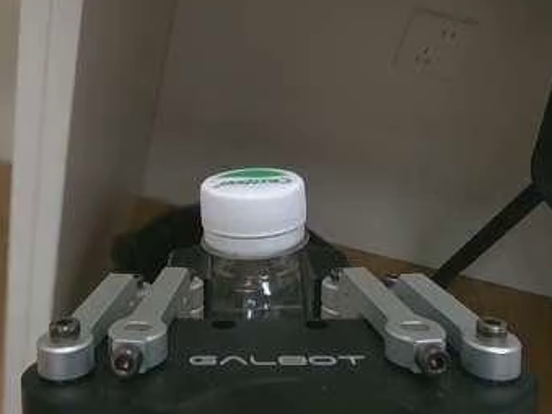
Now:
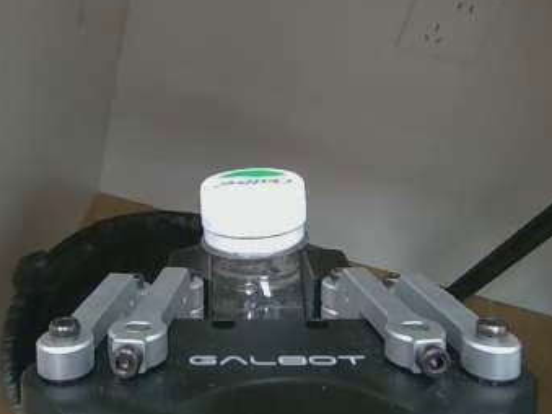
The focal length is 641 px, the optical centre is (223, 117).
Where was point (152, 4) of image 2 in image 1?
[188, 36]
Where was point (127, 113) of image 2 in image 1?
[166, 127]
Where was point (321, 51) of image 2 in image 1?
[329, 72]
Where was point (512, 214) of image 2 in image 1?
[492, 203]
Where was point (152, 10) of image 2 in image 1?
[188, 42]
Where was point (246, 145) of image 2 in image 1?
[267, 152]
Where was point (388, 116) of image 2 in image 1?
[386, 124]
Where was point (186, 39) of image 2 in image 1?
[217, 65]
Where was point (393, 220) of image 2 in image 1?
[392, 212]
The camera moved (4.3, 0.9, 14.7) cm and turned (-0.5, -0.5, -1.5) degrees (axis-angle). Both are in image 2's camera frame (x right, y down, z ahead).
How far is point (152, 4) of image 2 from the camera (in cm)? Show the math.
In image 1: (188, 36)
Lens distortion: small
With the camera's turn undone = (188, 36) rotated by (0.5, 0.5, 1.5) degrees = (196, 30)
Disparity in x = 196 - 152 = 44 px
Pixels from centre = 196 - 223 = -27 px
Depth = (focal length * move right - pixels from centre * move ahead) / disparity = (641 * 4.3 - (-27) * 14.7) / 44 = (2756.3 - (-396.9)) / 44 = 3153.2 / 44 = 71.7 cm
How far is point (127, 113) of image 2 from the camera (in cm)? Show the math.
In image 1: (166, 127)
Lens distortion: small
With the camera's turn undone = (166, 127) rotated by (0.5, 0.5, 1.5) degrees = (171, 120)
Disparity in x = 171 - 127 = 44 px
Pixels from centre = 171 - 223 = -52 px
Depth = (focal length * move right - pixels from centre * move ahead) / disparity = (641 * 4.3 - (-52) * 14.7) / 44 = (2756.3 - (-764.4)) / 44 = 3520.7 / 44 = 80.0 cm
